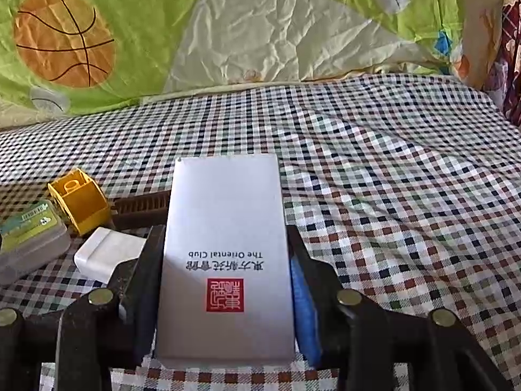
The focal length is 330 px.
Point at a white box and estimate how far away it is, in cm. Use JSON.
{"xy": [225, 313], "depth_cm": 8.6}
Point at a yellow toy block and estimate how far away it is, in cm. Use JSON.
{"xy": [79, 197], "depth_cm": 23.6}
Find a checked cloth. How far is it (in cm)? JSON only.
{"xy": [412, 185], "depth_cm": 24.8}
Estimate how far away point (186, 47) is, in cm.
43.9
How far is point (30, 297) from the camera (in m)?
0.19
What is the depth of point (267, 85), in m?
0.48
